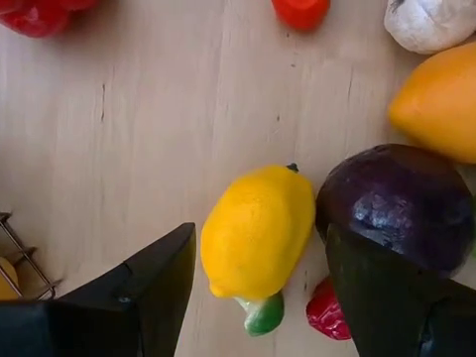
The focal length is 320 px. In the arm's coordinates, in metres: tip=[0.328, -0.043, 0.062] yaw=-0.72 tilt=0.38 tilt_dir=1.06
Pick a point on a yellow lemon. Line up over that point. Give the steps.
Yellow lemon: at (256, 233)
Where the gripper would land: (264, 228)
Gap right in the picture ≈ -0.004 m
Gap up in the picture ≈ -0.002 m
Picture right, in the arm's axes = (cos(yaw), sin(yaw)) = (cos(-0.72), sin(-0.72)) = (0.752, -0.659)
Picture up, in the arm's axes = (-sin(yaw), cos(yaw)) = (0.659, 0.752)
Move = gap right × picture right + gap up × picture up = -0.004 × (0.752, -0.659) + (-0.002) × (0.659, 0.752) = (-0.004, 0.001) m
Target = tip + move = (0.328, -0.043) + (-0.004, 0.001) = (0.324, -0.042) m
Distance to move = √((-0.004)² + 0.001²) = 0.004 m
Lined up before moving (within 0.02 m)? 0.004 < 0.02, so yes
